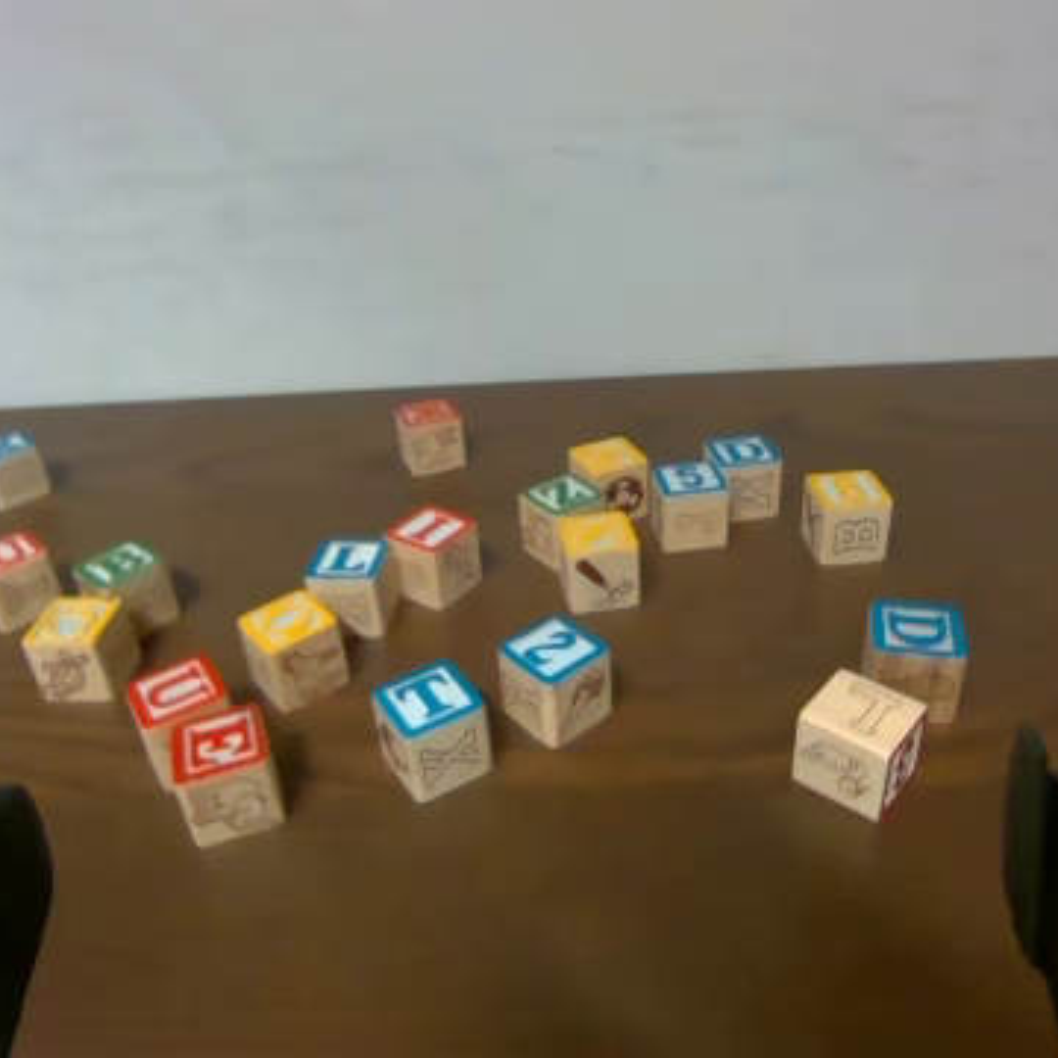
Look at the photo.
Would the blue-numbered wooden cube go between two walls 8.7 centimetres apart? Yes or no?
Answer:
yes
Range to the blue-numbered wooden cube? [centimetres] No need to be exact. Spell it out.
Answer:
thirty-three centimetres
